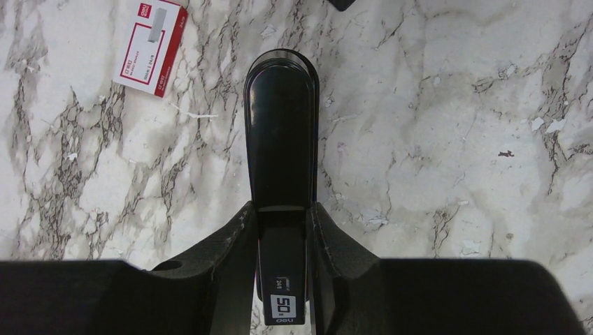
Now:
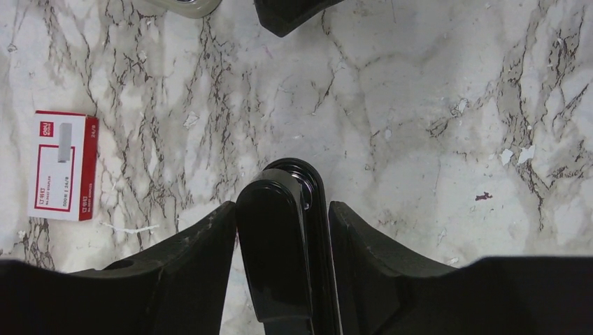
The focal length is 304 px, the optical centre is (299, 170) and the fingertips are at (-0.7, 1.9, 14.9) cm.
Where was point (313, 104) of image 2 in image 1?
[378, 40]
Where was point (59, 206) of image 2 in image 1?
[141, 79]
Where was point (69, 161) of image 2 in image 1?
[157, 42]
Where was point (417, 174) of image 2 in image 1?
[453, 121]
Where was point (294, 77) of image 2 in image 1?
[367, 13]
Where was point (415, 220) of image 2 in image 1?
[439, 160]
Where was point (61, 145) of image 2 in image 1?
[154, 27]
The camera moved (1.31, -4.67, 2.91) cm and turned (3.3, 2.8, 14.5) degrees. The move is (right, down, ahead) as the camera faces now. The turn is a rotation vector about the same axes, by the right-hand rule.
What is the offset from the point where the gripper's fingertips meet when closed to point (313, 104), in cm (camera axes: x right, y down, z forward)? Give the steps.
Same point in image 1: (378, 40)
Lens distortion: small
Without the rotation = (378, 40) rotated by (-3.3, -2.8, -14.5) degrees = (329, 48)
Shift in y = 48 − 104 = -56 px
Pixels from centre = 48 − 170 = -122 px
Depth = (focal length × move down − pixels from centre × move ahead) / shift = (304 × (-4.67) − (-122) × 2.91) / (-56) = (-1419.68 − (-355.02)) / (-56) = -1064.66 / (-56) = 19.0 cm
Right of the camera = (x − centre x) × depth / focal length = (313 − 299) × 19.0 / 304 = 0.9 cm
Down from the camera = (y − centre y) × depth / focal length = (104 − 170) × 19.0 / 304 = -4.1 cm
From the fingertips = (right, down, depth) − fingertips = (0.9, -4.1, 19.0) − (-0.7, 1.9, 14.9) = (1.6, -6.0, 4.1) cm
Would closing now pinch that exact spot? no
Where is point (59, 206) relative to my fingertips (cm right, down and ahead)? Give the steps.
Same point in image 1: (141, 79)
Lens distortion: small
Without the rotation = (141, 79) rotated by (-3.3, -2.8, -14.5) degrees = (108, 140)
Shift in y = 140 − 206 = -66 px
Pixels from centre = 140 − 170 = -30 px
Depth = (focal length × move down − pixels from centre × move ahead) / shift = (304 × (-4.67) − (-30) × 2.91) / (-66) = (-1419.68 − (-87.3)) / (-66) = -1332.38 / (-66) = 20.2 cm
Right of the camera ≈ -16.2 cm
Down from the camera ≈ 2.4 cm
From the fingertips = (right, down, depth) − fingertips = (-16.2, 2.4, 20.2) − (-0.7, 1.9, 14.9) = (-15.5, 0.5, 5.3) cm
Would closing now pinch that exact spot? no
